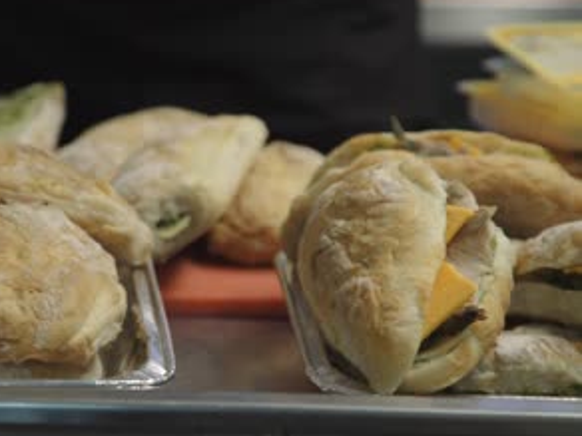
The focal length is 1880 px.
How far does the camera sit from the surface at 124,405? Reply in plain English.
78.1 centimeters from the camera.
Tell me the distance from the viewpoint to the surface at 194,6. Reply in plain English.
The depth is 132.0 centimeters.
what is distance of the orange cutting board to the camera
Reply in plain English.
101.2 centimeters, roughly.
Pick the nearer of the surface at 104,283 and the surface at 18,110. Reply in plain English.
The surface at 104,283, by the look of it.
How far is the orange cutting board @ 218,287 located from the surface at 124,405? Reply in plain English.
They're about 24.0 centimeters apart.
